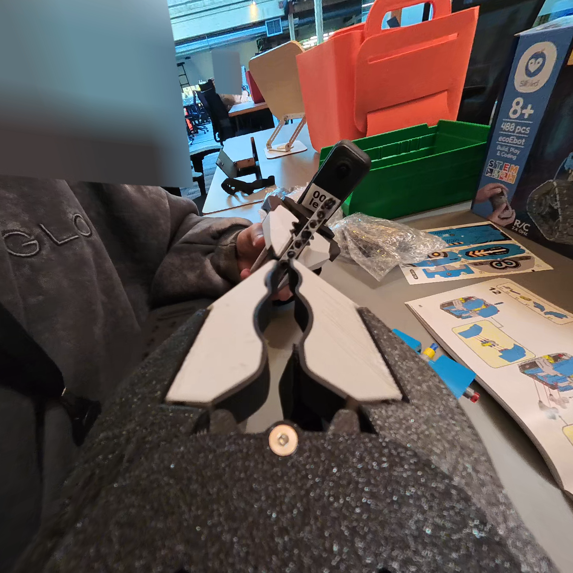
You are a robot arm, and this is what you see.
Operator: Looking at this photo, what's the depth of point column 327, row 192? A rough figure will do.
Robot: 28 centimeters
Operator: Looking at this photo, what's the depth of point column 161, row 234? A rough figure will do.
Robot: 34 centimeters
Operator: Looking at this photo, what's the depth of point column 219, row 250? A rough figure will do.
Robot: 33 centimeters
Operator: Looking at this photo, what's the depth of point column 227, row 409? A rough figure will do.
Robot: 7 centimeters
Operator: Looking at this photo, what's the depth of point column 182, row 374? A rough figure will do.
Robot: 7 centimeters
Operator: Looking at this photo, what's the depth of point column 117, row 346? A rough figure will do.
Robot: 26 centimeters
